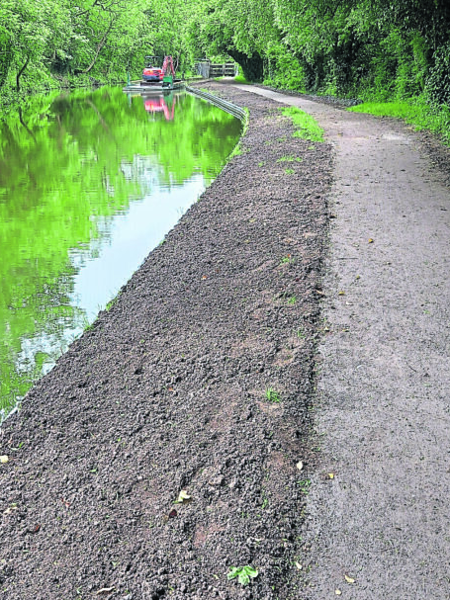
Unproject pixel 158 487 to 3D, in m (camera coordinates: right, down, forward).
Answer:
(-0.36, 1.02, 3.49)

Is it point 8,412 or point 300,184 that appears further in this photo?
point 300,184

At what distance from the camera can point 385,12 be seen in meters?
15.7

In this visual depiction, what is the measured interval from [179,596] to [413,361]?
2623 mm

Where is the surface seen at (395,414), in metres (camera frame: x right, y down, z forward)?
(1.06, 0.72, 4.04)

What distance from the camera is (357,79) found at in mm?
27786

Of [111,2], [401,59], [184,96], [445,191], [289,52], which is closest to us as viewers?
[445,191]

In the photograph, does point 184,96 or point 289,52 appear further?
point 184,96

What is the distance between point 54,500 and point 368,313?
10.4 feet

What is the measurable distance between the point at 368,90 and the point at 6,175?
17226 millimetres

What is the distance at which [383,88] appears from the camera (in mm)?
24718

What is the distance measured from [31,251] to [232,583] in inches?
275

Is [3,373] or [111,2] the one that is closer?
[3,373]

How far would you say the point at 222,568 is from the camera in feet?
9.50

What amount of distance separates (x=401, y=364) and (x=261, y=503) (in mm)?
1843

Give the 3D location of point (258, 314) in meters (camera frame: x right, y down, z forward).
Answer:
(0.30, 0.13, 5.67)

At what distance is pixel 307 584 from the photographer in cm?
280

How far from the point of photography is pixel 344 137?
16.2 meters

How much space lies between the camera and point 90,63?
221 ft

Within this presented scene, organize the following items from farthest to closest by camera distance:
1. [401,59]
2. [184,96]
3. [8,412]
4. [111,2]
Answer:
[111,2], [184,96], [401,59], [8,412]

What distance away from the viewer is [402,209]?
8.93 m

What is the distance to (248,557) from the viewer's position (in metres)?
2.93

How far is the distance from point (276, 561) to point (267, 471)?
0.66 metres
